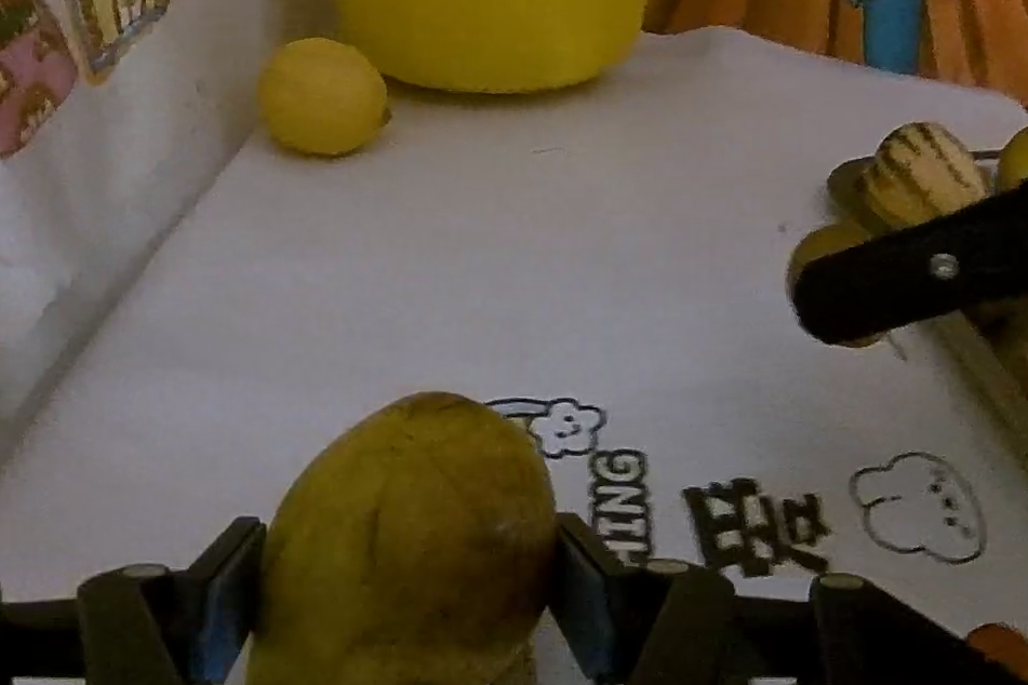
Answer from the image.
The real-world width of the yellow lemon at pixel column 321, row 90 is close to 5.8 centimeters.
